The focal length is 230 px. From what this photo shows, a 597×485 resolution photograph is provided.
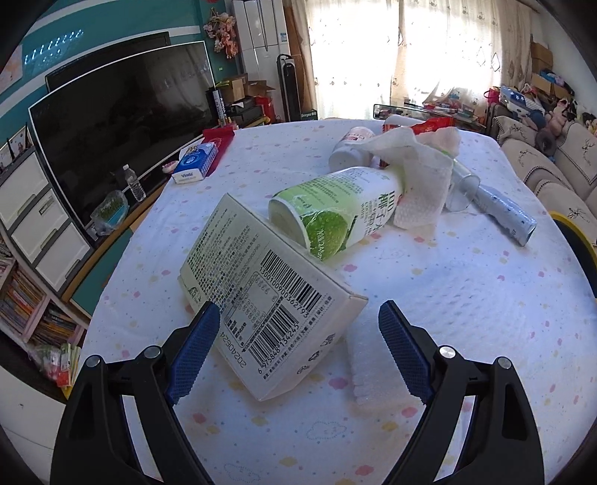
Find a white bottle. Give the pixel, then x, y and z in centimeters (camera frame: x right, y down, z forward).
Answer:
(350,149), at (5.8, -10.5, 22.8)

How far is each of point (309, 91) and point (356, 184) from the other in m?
2.730

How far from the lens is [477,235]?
17.7 cm

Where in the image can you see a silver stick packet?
[503, 212]

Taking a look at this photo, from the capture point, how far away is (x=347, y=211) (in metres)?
0.148

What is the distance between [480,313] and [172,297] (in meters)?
0.249

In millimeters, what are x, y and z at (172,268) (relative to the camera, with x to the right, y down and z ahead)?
(-118, 21, 196)

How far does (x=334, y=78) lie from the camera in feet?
7.006

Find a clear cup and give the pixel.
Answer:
[463,186]

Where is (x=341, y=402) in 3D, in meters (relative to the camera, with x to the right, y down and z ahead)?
(0.026, 0.090, 0.108)

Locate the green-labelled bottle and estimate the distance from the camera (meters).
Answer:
(335, 212), 0.143 meters

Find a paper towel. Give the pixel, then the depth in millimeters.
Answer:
(414, 179), 173 millimeters

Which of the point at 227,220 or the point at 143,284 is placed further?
the point at 143,284

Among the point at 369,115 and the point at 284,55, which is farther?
the point at 369,115

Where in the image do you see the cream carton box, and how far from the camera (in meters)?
[269,298], 0.110 meters

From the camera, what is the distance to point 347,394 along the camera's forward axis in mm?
111

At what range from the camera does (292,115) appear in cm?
214.2

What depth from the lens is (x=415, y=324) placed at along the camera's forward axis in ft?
0.438

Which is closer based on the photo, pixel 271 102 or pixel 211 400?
pixel 211 400

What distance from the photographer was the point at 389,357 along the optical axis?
0.122 m

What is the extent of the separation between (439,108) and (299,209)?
104.32 inches

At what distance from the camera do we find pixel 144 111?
3.554ft

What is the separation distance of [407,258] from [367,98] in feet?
9.077
